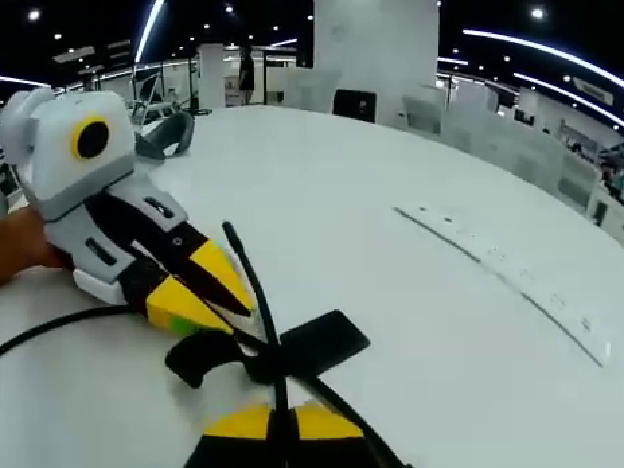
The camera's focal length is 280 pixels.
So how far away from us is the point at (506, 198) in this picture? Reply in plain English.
The z-distance from the camera to the point at (506, 198) is 44.5 cm.

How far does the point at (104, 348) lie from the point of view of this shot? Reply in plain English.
Looking through the camera, the point at (104, 348) is about 13.0 cm away.

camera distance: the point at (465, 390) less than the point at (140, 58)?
Yes

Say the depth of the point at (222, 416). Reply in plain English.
Seen from the camera, the point at (222, 416) lies at a depth of 11.0 cm.

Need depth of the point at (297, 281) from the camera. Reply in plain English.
The camera sees the point at (297, 281) at a depth of 20.3 cm.

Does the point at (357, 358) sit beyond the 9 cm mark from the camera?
Yes

